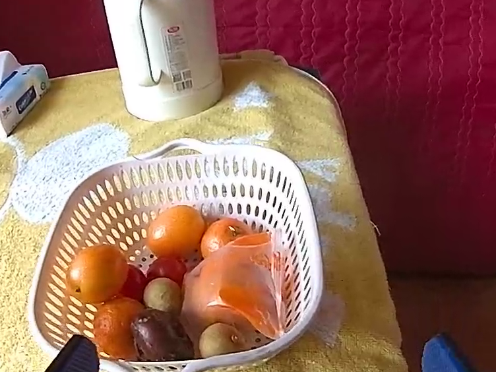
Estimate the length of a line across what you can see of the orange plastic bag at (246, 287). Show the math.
Actual size ≈ 5.9 cm
Edges: (184, 291), (282, 285)
Size in the image = √((282 − 184)² + (291 − 285)²) = 98 px
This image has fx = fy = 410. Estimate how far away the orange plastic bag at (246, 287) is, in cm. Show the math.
Distance = focal length × actual size ÷ size in the image = 410 × 5.9 ÷ 98 = 24.7 cm
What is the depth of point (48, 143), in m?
0.44
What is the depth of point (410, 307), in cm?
105.6
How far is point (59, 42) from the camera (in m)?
0.89
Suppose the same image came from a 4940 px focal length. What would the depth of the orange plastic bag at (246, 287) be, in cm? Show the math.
Distance = focal length × actual size ÷ size in the image = 4940 × 5.9 ÷ 98 = 297.4 cm
